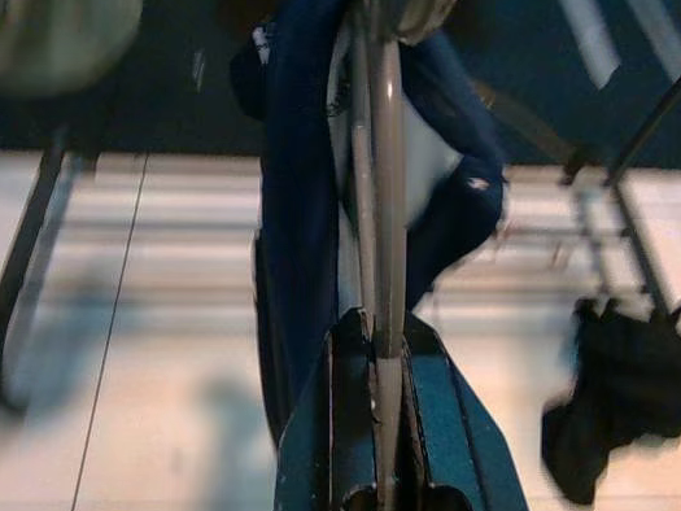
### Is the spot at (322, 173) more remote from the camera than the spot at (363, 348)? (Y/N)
Y.

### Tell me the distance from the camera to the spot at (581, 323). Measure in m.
Approximately 0.866 m.

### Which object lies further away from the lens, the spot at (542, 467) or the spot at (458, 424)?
The spot at (542, 467).

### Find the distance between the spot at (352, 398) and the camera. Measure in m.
Approximately 0.076 m.

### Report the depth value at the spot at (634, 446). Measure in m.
Approximately 0.850 m.

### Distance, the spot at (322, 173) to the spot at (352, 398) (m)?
Approximately 0.081 m.

